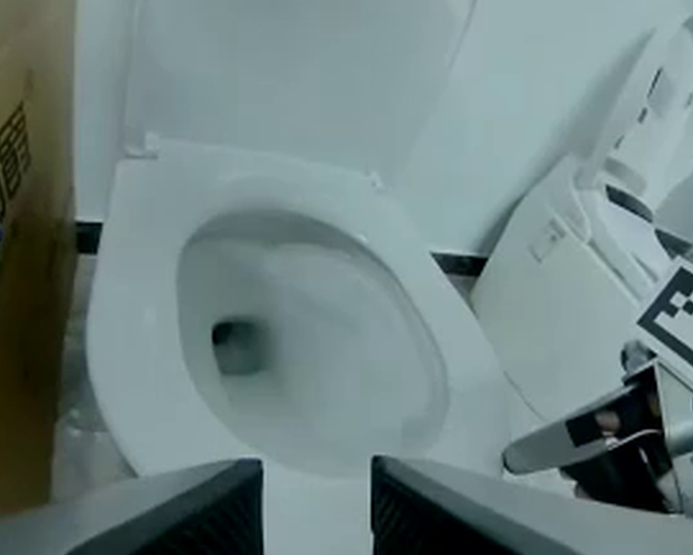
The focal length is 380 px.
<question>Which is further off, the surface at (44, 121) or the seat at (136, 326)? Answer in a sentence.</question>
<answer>The surface at (44, 121), it's more distant.</answer>
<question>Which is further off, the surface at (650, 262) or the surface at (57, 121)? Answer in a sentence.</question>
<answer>The surface at (650, 262), it's more distant.</answer>
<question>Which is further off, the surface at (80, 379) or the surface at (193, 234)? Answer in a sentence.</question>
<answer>The surface at (80, 379), it's more distant.</answer>
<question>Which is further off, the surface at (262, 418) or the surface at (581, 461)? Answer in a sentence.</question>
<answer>The surface at (262, 418), it's more distant.</answer>
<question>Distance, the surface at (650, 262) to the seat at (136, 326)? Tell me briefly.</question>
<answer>113.7 cm or so.</answer>
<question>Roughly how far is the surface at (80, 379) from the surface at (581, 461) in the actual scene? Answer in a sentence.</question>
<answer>I'd say 69.0 cm.</answer>
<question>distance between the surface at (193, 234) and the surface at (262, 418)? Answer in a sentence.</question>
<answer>My estimate is 25.9 cm.</answer>
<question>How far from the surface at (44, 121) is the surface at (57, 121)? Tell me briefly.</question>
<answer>roughly 6.5 cm</answer>
